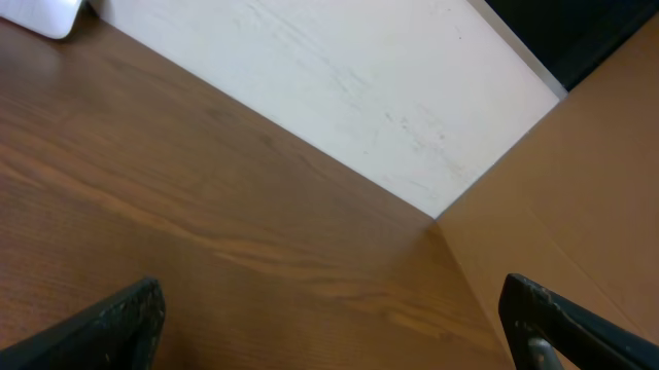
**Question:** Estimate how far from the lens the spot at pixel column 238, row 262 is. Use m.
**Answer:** Approximately 0.312 m.

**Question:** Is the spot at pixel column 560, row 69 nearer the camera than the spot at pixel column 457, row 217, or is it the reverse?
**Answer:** The spot at pixel column 560, row 69 is nearer the lens.

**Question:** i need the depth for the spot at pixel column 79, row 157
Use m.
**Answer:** It's about 0.285 m away.

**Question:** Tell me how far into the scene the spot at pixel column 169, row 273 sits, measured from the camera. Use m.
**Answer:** It's 0.260 m away.

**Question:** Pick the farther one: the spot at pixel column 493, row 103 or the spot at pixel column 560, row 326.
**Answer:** I think the spot at pixel column 493, row 103.

